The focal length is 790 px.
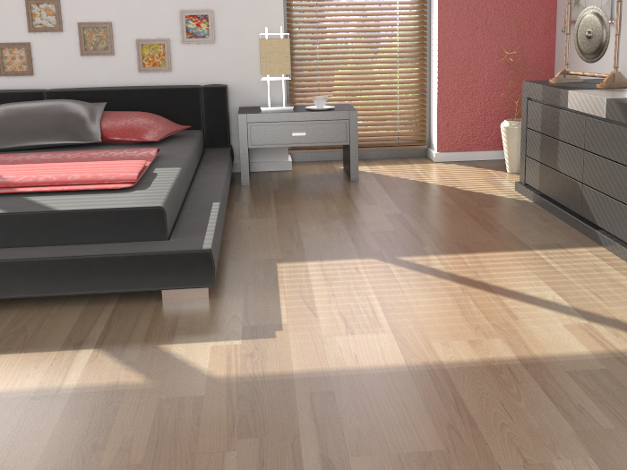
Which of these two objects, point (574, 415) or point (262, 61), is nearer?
point (574, 415)

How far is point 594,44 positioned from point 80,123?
2663 mm

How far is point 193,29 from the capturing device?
488 cm

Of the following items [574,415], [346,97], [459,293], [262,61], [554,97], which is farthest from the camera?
[346,97]

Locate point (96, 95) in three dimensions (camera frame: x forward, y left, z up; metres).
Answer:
(4.76, 1.29, 0.84)

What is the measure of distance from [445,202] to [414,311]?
161 cm

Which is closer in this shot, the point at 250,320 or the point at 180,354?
the point at 180,354

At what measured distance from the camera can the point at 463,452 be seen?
1770mm

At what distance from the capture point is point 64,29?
15.9 ft

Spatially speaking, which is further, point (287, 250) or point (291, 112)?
point (291, 112)

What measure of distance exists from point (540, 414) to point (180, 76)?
362cm

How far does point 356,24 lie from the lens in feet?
17.1

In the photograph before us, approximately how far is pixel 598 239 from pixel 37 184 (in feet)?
7.50

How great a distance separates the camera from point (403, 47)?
533 cm

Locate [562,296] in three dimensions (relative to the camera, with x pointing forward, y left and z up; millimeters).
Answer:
(2704, -855, -212)

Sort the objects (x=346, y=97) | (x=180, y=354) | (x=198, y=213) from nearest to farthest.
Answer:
(x=180, y=354) < (x=198, y=213) < (x=346, y=97)

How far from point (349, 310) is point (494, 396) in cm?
73

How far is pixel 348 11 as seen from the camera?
525 cm

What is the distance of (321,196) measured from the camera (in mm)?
4354

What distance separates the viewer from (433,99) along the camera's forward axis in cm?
533

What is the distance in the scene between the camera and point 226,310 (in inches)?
106

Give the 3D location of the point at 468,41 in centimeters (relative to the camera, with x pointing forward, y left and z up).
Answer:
(512, -101, 127)

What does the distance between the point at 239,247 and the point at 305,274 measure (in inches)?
19.4
